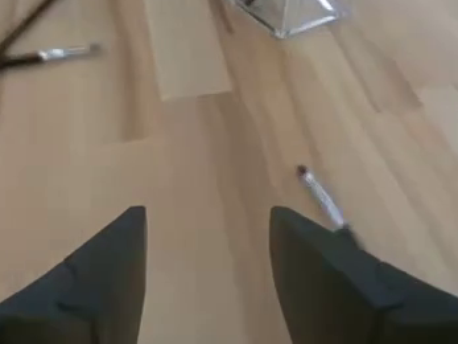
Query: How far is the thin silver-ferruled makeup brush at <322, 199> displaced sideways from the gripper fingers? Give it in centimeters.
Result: 6.0 right
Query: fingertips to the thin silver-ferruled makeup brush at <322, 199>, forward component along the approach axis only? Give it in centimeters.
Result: 8.2
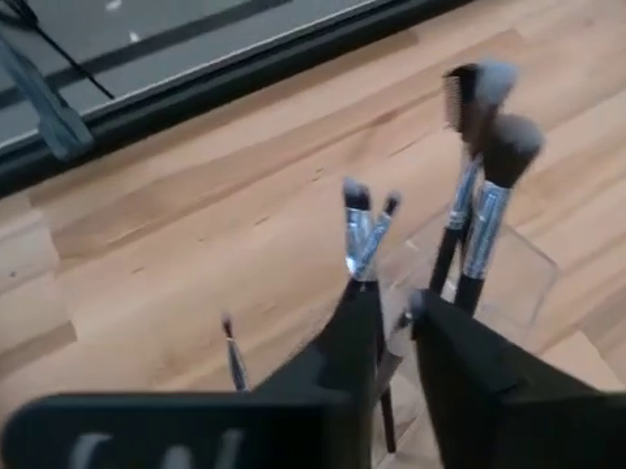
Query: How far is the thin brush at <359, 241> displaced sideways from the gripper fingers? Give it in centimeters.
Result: 1.0 left
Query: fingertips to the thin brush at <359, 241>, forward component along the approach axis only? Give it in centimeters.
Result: 5.0
